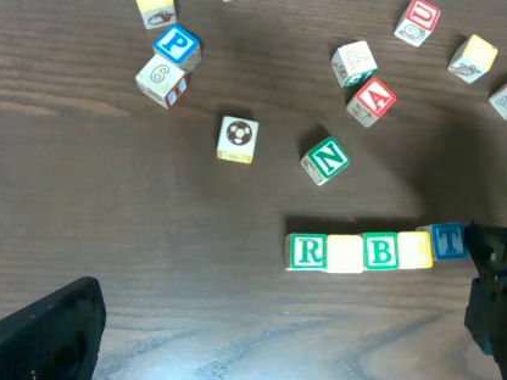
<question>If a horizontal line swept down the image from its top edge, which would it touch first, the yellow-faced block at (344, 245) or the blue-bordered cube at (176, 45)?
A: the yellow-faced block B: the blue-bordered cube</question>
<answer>B: the blue-bordered cube</answer>
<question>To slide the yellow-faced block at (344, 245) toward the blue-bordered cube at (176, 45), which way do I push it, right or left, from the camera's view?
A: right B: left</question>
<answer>B: left</answer>
